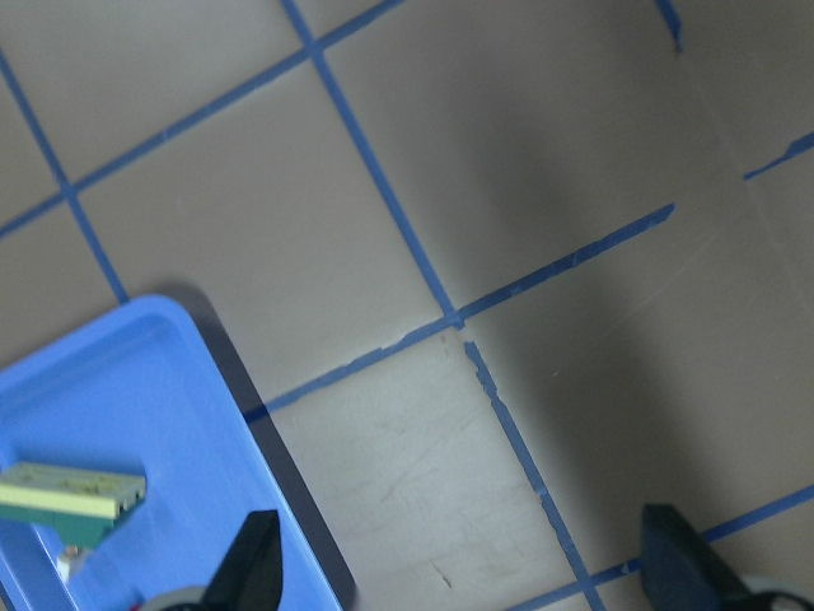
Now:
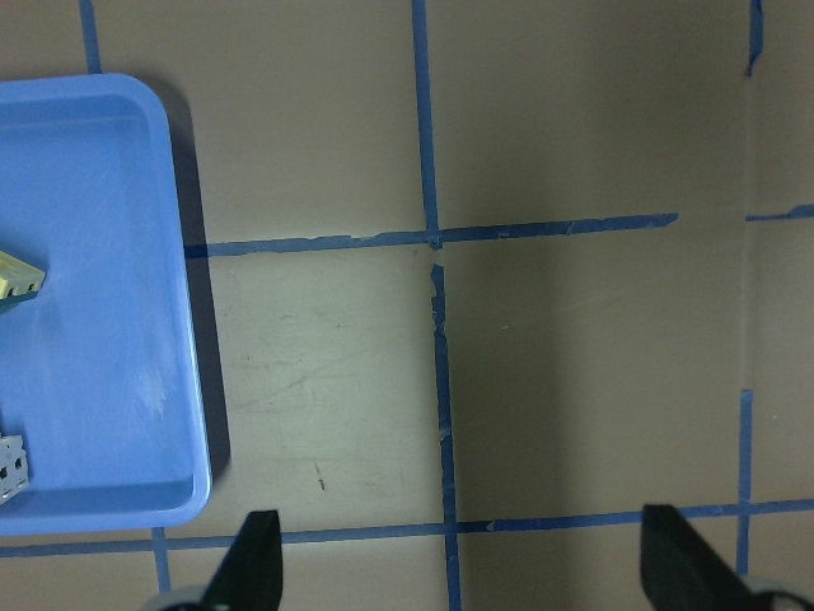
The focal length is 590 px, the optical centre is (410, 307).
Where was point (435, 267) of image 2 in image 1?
[467, 345]
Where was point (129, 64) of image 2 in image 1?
[147, 282]
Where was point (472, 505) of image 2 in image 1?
[598, 554]
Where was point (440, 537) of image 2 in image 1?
[580, 596]
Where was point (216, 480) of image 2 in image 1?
[352, 610]
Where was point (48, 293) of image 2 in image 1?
[153, 494]
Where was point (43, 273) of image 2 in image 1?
[144, 478]
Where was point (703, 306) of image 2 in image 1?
[741, 276]
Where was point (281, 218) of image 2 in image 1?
[316, 356]
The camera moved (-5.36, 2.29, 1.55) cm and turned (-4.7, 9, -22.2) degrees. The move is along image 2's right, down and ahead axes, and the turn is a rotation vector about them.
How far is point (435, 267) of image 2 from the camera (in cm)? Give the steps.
Match in image 1: (467, 345)
Lens distortion: small
Corrected for the turn = (467, 345) rotated by (4.7, -9, 22.2) degrees = (367, 299)
Disparity in x = 367 − 435 = -68 px
Pixels from centre = 367 − 410 = -43 px
Depth = (focal length × move right − pixels from centre × move ahead) ÷ disparity = (590 × (-5.36) − (-43) × 1.55) ÷ (-68) = (-3162.4 − (-66.65)) ÷ (-68) = -3095.75 ÷ (-68) = 45.5 cm
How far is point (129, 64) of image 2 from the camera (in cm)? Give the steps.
Match in image 1: (147, 282)
Lens distortion: small
Corrected for the turn = (147, 282) rotated by (4.7, -9, 22.2) degrees = (67, 103)
Disparity in x = 67 − 129 = -62 px
Pixels from centre = 67 − 410 = -343 px
Depth = (focal length × move right − pixels from centre × move ahead) ÷ disparity = (590 × (-5.36) − (-343) × 1.55) ÷ (-62) = (-3162.4 − (-531.65)) ÷ (-62) = -2630.75 ÷ (-62) = 42.4 cm
